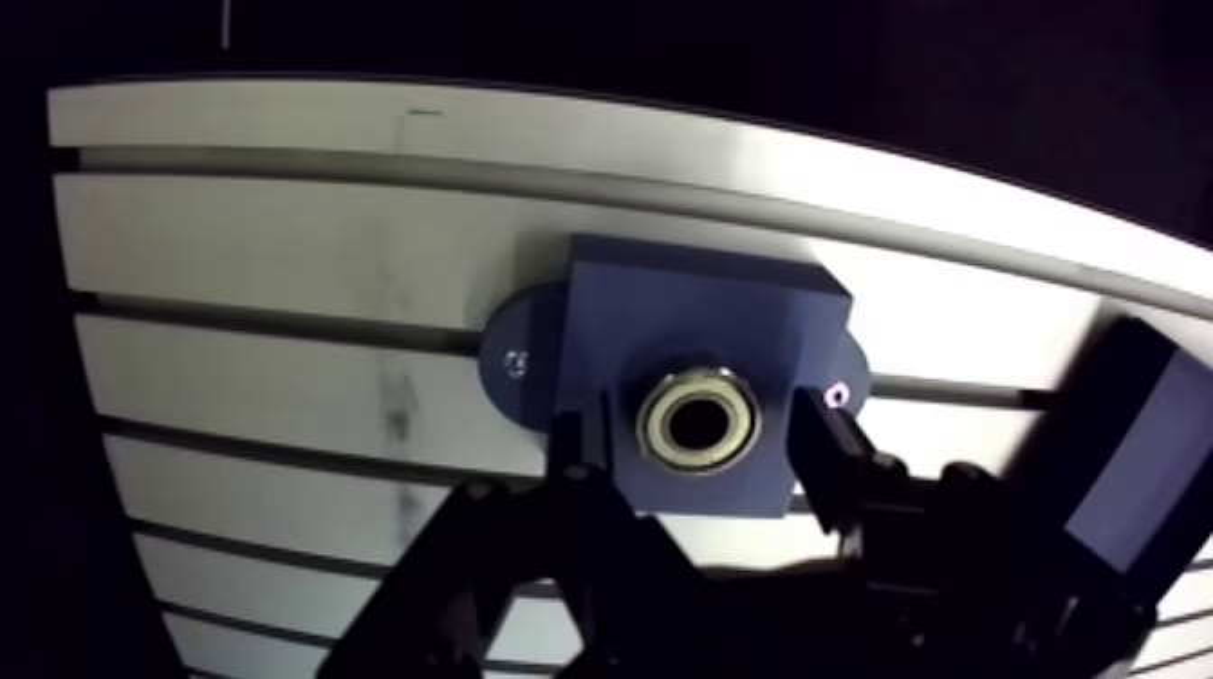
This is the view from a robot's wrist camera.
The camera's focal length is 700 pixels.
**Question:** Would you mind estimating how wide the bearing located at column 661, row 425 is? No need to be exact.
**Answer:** 3 cm.

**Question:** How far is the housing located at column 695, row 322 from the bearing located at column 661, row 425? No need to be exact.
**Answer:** 3 cm.

